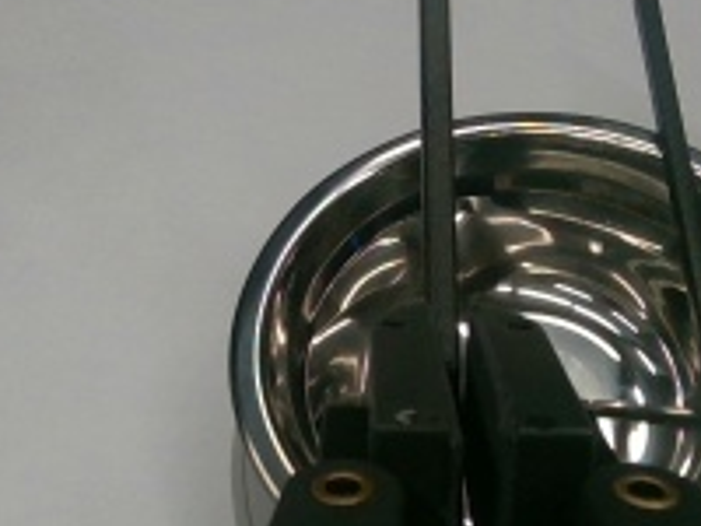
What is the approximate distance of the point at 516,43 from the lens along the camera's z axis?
316 millimetres

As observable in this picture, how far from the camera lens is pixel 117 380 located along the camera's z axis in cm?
23.5

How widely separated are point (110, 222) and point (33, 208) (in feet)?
0.109

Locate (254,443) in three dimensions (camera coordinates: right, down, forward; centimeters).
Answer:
(-2.0, 3.8, 15.9)

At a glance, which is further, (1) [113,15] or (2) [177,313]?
(1) [113,15]

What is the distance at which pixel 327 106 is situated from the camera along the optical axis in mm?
304

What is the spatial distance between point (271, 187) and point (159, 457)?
0.107 metres

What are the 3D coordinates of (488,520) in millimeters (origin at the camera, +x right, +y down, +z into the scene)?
(14, 26, 76)

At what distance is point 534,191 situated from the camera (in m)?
0.213

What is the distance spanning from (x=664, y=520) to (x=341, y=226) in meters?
0.148

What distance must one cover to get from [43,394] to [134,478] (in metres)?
0.045

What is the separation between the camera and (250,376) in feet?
0.559

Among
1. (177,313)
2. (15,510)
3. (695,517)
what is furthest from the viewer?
(177,313)

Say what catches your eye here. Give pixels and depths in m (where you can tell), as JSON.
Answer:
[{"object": "bowl", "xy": [334, 264], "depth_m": 0.203}, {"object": "black chopstick", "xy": [436, 135]}]

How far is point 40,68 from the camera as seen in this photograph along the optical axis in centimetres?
34.3

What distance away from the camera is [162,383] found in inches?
9.15

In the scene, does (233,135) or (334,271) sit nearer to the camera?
(334,271)

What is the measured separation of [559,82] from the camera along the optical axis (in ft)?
0.977
